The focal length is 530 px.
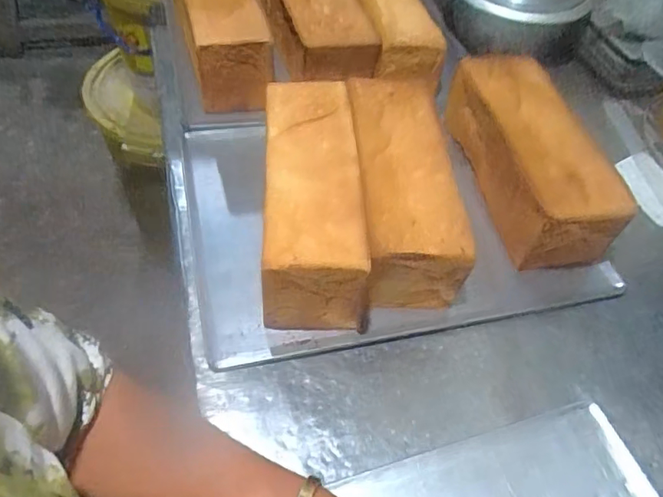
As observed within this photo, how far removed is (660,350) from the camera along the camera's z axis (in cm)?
55.4

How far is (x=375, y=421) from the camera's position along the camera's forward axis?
0.484m

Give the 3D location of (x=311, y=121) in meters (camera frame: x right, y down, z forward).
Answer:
(-0.022, -0.137, 0.574)

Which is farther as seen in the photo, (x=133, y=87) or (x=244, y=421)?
(x=133, y=87)

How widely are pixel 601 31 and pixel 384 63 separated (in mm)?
324

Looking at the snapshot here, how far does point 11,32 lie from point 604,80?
2234 mm

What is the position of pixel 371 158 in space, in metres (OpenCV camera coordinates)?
(0.042, -0.094, 0.553)

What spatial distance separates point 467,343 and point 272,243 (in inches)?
8.90

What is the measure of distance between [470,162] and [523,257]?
16.3cm

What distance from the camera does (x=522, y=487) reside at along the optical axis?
44.3cm

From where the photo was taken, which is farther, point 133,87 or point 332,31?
point 133,87

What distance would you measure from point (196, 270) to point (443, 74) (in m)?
0.436

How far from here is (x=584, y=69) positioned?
79.5 cm

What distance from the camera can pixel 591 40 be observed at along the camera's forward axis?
2.542ft

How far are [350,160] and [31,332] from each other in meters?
0.337

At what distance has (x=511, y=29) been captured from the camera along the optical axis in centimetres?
79.7

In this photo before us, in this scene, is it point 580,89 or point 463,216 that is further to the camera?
point 580,89

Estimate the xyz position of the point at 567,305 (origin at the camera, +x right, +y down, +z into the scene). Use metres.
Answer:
(0.253, 0.061, 0.569)

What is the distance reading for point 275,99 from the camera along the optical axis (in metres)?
0.594

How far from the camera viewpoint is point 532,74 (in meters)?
0.637

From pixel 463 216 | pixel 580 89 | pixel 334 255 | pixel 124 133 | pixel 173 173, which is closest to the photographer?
pixel 334 255

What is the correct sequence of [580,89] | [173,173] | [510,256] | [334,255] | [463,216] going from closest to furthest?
[334,255], [463,216], [510,256], [173,173], [580,89]

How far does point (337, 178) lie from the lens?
0.521 metres
